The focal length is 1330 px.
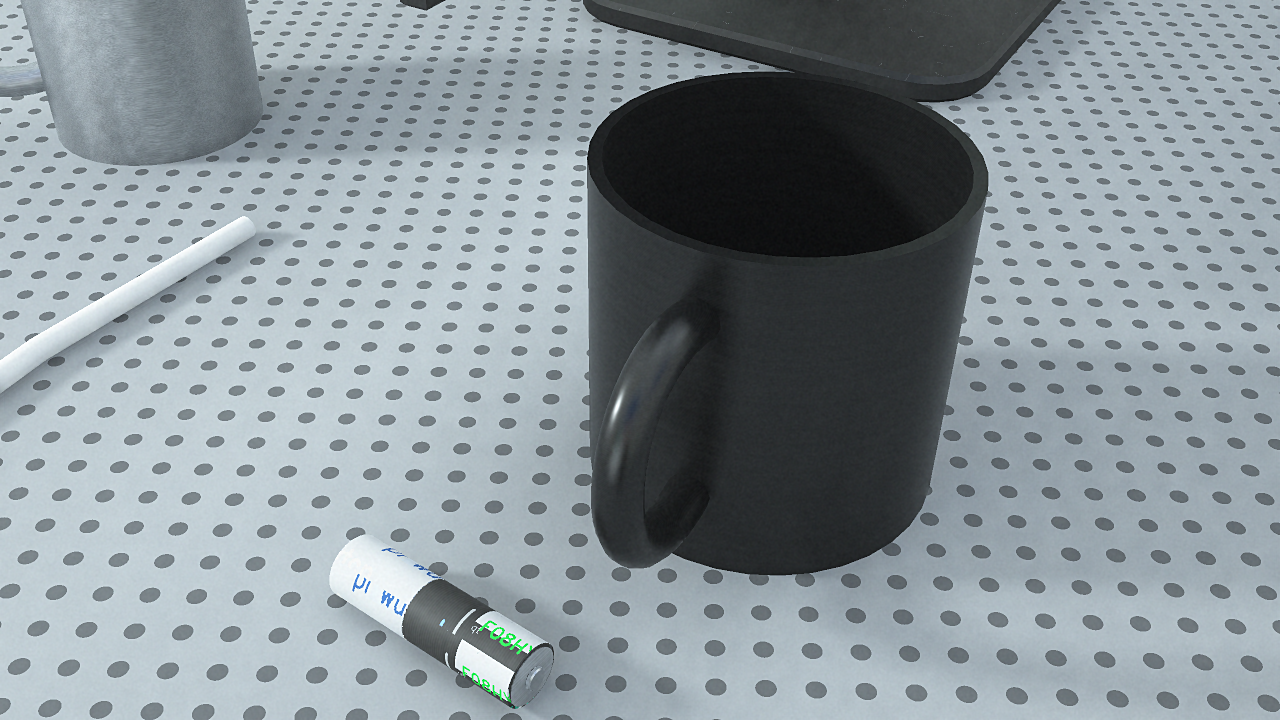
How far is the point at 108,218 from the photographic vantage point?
40.9 centimetres

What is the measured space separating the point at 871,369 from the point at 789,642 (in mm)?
61

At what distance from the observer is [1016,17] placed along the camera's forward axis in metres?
0.518

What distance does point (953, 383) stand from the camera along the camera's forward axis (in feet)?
1.147

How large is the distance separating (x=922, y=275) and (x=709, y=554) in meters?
0.080

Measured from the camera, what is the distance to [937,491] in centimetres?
31.6

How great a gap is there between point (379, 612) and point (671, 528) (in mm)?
62

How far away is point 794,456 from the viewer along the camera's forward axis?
273 mm

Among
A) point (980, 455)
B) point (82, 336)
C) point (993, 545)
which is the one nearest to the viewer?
point (993, 545)

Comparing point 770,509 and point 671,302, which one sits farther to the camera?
point 770,509

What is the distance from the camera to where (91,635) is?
277 millimetres

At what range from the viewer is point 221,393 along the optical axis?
13.46 inches

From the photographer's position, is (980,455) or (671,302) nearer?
(671,302)

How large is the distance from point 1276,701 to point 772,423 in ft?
0.380

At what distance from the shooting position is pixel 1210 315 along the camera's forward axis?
1.235 ft

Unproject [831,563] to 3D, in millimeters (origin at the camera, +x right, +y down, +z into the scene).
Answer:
(42, 45, 295)

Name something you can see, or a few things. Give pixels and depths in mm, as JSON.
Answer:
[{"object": "mug", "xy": [777, 340], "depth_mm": 255}]

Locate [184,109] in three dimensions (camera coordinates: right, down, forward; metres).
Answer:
(-0.147, -0.081, 0.429)
